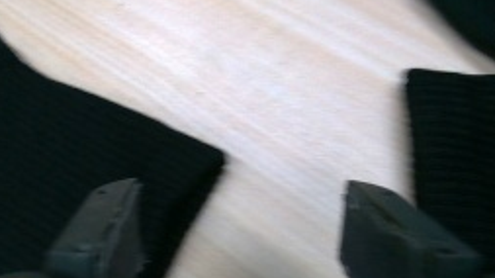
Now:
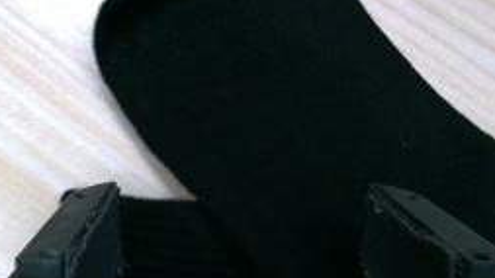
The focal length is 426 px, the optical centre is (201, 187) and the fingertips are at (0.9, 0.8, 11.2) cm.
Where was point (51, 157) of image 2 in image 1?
[378, 55]
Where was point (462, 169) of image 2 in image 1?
out of view
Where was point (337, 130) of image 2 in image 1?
out of view
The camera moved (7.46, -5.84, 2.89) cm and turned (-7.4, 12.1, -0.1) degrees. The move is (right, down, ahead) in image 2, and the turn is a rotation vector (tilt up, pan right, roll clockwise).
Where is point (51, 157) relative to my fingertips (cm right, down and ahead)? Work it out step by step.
Same point in image 1: (378, 55)
Lens distortion: small
With the camera's turn undone = (378, 55) rotated by (7.4, -12.1, 0.1) degrees = (286, 3)
Shift in x = 286 - 51 = 235 px
Pixels from centre = 286 - 201 = 85 px
Depth = (focal length * move right - pixels from centre * move ahead) / shift = (426 * 7.46 - 85 * 2.89) / 235 = (3177.96 - 245.65) / 235 = 2932.31 / 235 = 12.5 cm
Right of the camera = (x - centre x) * depth / focal length = (51 - 201) * 12.5 / 426 = -4.4 cm
Down from the camera = (y - centre y) * depth / focal length = (157 - 187) * 12.5 / 426 = -0.9 cm
From the fingertips = (right, down, depth) - fingertips = (-4.4, -0.9, 12.5) - (0.9, 0.8, 11.2) = (-5.3, -1.7, 1.3) cm
Between the fingers? no
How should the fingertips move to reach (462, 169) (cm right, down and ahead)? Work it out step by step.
Same point in image 1: out of view, so can't triangulate
Estimated depth ~ 13.0 cm
Right of the camera = (x - centre x) * depth / focal length = (462 - 201) * 13.0 / 426 = 8.0 cm
Down from the camera = (y - centre y) * depth / focal length = (169 - 187) * 13.0 / 426 = -0.5 cm
From the fingertips = (right, down, depth) - fingertips = (8.0, -0.5, 13.0) - (0.9, 0.8, 11.2) = (7.1, -1.3, 1.8) cm
Between the fingers? no
